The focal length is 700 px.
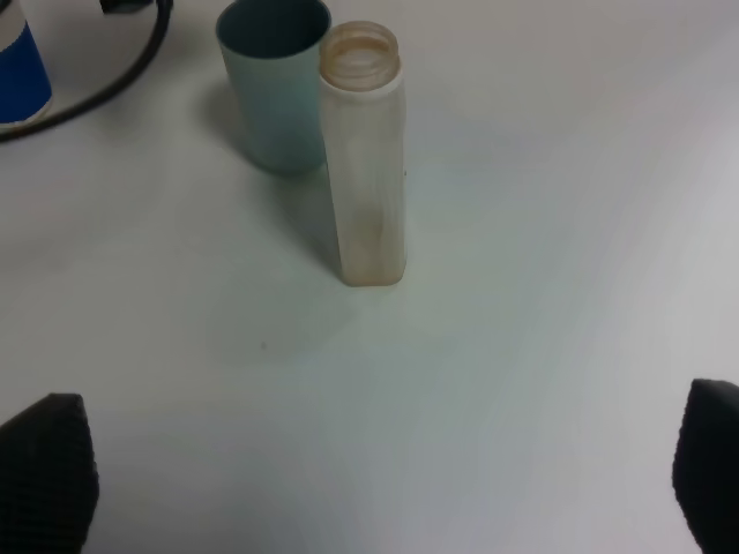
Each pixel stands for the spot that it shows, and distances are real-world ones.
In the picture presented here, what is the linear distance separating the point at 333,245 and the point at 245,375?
0.102m

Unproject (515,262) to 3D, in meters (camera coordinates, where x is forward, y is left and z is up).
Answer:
(0.421, -0.086, 0.009)

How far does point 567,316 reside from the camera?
396 mm

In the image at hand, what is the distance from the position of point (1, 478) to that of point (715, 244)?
426 millimetres

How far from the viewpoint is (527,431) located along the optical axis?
353mm

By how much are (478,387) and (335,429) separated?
0.256 ft

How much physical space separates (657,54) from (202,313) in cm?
39.9

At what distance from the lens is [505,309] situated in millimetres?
399

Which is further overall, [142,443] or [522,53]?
[522,53]

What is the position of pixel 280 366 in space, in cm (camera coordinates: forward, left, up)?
(37.7, 4.9, -4.7)

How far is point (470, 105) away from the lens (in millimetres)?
513

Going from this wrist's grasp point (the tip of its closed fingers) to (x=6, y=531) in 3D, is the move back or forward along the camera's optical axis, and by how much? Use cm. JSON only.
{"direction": "back", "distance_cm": 2.8}

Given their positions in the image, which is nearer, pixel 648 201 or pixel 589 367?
pixel 589 367

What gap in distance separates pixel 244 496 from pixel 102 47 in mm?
392

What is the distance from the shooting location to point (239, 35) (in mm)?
435

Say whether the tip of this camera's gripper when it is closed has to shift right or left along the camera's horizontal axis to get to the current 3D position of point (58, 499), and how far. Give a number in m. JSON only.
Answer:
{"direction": "left", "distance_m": 0.049}

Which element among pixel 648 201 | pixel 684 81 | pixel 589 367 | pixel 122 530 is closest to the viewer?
pixel 122 530

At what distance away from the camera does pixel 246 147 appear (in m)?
0.486

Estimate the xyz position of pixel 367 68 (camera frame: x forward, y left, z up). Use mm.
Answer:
(307, 2, 91)

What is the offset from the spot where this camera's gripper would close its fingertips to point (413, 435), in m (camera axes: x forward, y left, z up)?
(0.231, -0.018, -0.049)

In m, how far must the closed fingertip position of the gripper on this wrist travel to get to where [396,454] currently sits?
0.233

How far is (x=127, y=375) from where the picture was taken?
0.374 meters

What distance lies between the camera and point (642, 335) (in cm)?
38.9

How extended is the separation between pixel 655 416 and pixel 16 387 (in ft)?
1.077

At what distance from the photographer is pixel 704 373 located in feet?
1.227

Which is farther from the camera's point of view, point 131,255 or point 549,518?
point 131,255

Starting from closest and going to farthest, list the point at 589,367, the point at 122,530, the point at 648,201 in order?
1. the point at 122,530
2. the point at 589,367
3. the point at 648,201
